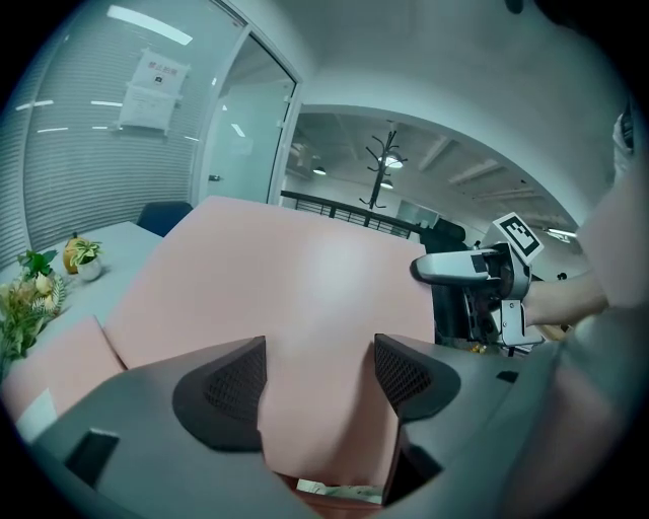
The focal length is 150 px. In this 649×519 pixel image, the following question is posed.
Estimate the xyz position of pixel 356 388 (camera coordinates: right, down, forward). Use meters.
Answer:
(0.020, 0.076, 0.076)

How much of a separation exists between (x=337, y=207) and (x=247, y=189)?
111.8 cm

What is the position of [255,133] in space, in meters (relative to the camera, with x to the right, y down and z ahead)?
(-0.793, -1.521, 1.398)

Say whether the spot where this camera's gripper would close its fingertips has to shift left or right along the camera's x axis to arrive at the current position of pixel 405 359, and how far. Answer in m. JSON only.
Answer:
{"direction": "right", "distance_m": 0.031}

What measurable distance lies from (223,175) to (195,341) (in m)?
2.25

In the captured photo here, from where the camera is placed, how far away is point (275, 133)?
4.628 feet

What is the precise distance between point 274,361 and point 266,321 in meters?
0.03

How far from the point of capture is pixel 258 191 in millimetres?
1681

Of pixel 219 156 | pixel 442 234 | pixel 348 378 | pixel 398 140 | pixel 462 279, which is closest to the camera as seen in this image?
pixel 348 378

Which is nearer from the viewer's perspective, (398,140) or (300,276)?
(300,276)

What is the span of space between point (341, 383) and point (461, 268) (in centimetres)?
14.2

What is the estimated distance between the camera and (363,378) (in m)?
0.08

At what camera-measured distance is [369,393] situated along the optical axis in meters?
0.07

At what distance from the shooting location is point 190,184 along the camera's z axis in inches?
32.67

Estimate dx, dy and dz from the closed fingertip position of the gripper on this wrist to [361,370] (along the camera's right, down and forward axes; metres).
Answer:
(0.016, 0.014, -0.027)

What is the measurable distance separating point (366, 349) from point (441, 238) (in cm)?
172.6

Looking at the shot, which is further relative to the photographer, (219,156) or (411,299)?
(219,156)

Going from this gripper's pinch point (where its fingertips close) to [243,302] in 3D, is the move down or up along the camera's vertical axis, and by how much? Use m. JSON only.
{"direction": "up", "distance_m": 0.026}

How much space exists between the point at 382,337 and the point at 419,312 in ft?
0.19

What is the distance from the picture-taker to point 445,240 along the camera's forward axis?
1.30 metres

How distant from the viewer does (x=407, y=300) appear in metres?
0.12

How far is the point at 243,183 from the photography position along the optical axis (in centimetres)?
164.6

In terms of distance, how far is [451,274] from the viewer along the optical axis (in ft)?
0.38

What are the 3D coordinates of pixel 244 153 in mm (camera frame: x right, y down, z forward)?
(-935, -1314, 1501)

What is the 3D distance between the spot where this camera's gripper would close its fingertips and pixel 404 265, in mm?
95

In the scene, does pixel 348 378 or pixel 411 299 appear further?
pixel 411 299

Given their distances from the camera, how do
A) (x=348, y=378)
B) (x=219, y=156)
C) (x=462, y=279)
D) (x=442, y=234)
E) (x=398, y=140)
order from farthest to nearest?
(x=398, y=140) > (x=219, y=156) > (x=442, y=234) > (x=462, y=279) > (x=348, y=378)
